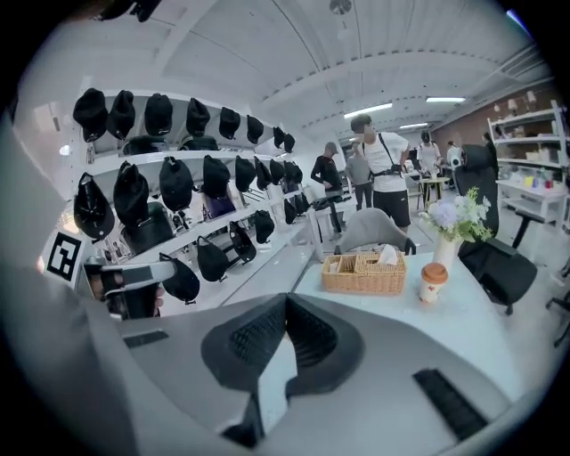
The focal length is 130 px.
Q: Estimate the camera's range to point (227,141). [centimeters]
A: That's 135.5 cm.
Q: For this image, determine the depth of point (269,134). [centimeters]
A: Looks like 152.8 cm.
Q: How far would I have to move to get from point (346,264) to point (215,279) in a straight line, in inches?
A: About 25.8 in.
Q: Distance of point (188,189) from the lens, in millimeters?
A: I'd estimate 526 mm.
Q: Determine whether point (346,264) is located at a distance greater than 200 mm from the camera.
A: yes
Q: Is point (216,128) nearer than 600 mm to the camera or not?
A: no
